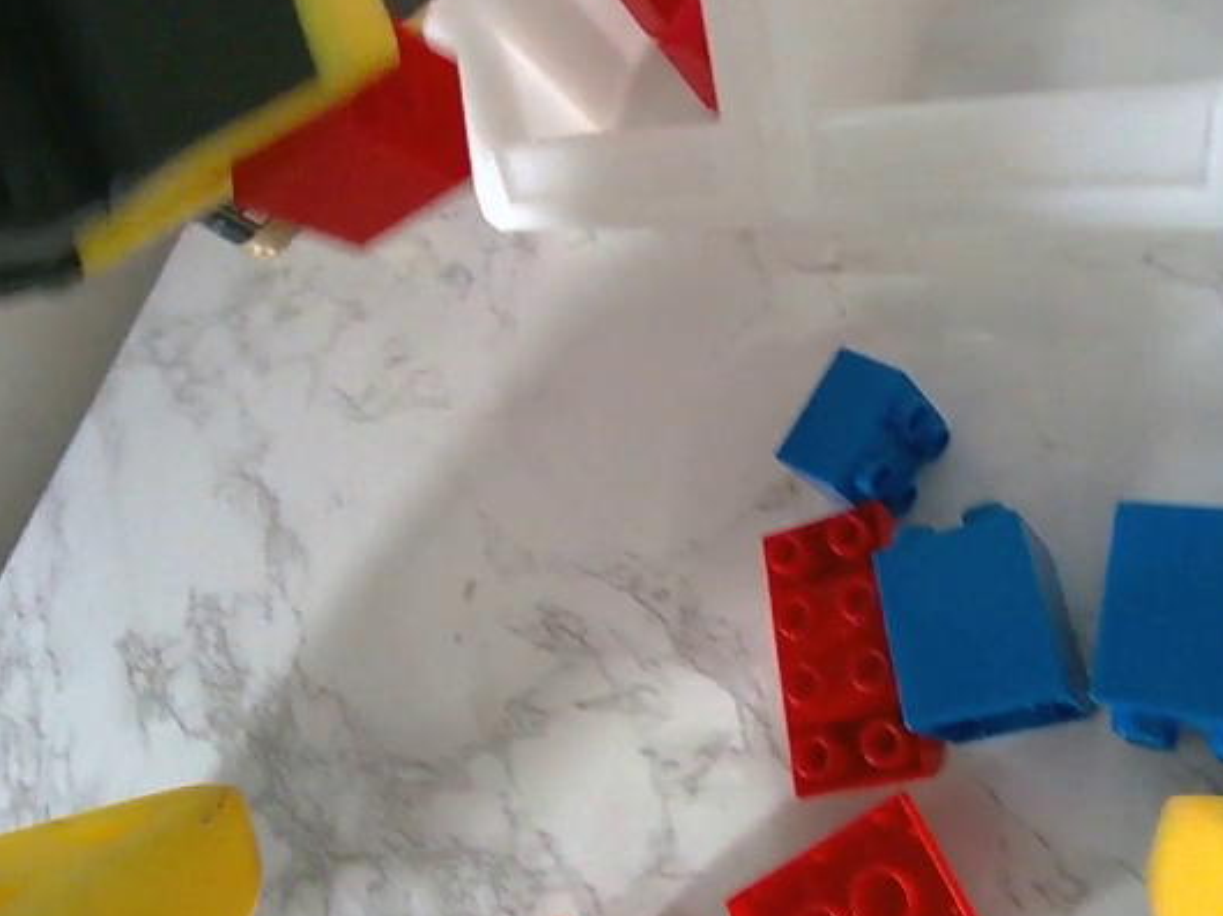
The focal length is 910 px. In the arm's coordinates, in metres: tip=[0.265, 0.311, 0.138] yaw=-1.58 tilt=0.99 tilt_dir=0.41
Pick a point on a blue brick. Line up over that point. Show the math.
Blue brick: pixel (1198, 653)
Spot straight below the gripper: (1023, 877)
Gap right in the image ≈ 0.043 m
Gap up in the image ≈ 0.034 m
Image right, in the arm's axes = (cos(yaw), sin(yaw)) = (cos(-1.58), sin(-1.58)) = (-0.009, -1.000)
Image up, in the arm's axes = (-sin(yaw), cos(yaw)) = (1.000, -0.009)
Move = gap right × image right + gap up × image up = 0.043 × (-0.009, -1.000) + 0.034 × (1.000, -0.009) = (0.034, -0.043) m
Goal = tip + move = (0.265, 0.311) + (0.034, -0.043) = (0.299, 0.268) m
Length of the move = √(0.034² + (-0.043)²) = 0.055 m
Lined up before the move (within 0.02 m)? 0.055 ≥ 0.02, so no
